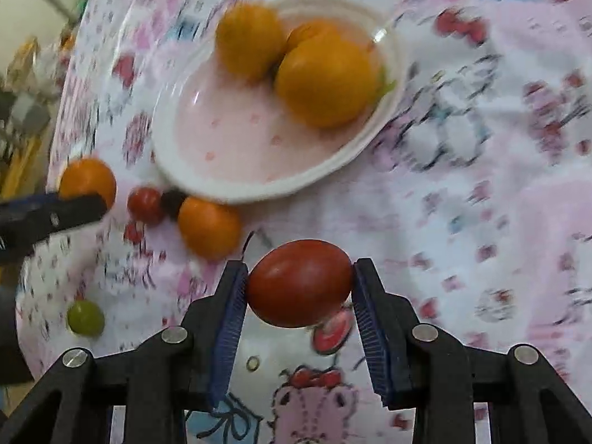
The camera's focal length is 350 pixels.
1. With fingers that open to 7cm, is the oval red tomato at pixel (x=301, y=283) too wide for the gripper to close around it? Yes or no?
no
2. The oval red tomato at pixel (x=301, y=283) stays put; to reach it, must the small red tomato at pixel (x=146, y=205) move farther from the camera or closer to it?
closer
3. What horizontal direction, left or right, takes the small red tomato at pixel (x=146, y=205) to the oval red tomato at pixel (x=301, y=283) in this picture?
right
